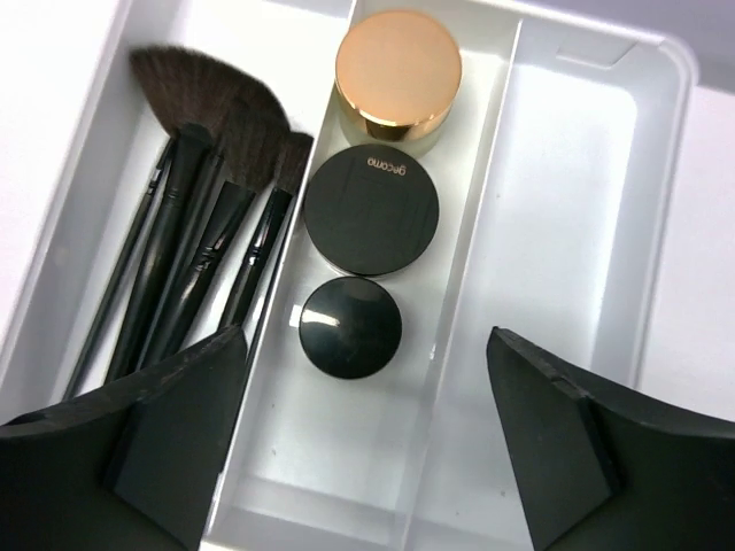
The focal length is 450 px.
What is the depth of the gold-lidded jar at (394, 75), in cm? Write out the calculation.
True span ≈ 5.5 cm
Edges: (335, 75), (462, 75)
Span in pixels = 462 − 335 = 127 px
Distance from the camera = focal length × true span / span in pixels = 450 × 5.5 / 127 = 19.5 cm
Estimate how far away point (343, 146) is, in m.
0.22
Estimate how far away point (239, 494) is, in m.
0.22
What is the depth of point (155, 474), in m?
0.09
